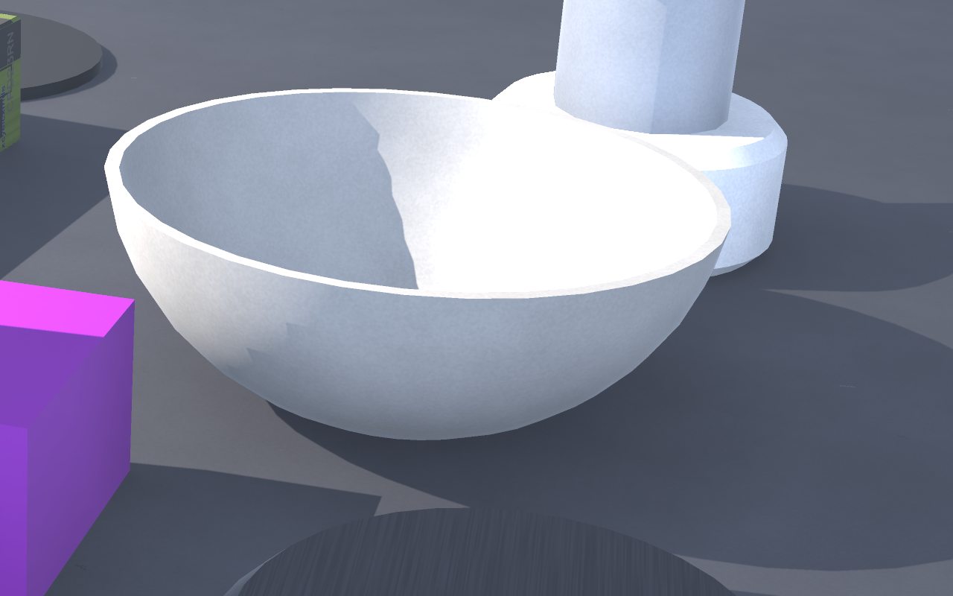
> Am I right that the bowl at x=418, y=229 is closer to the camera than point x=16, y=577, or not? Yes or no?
no
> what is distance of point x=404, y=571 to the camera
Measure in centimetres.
28.6 cm
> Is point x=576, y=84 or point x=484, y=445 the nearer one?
point x=484, y=445
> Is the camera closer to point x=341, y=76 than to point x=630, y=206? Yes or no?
no
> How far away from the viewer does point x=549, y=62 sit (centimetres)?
69.2 cm
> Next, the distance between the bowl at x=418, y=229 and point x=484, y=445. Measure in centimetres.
8.1 cm
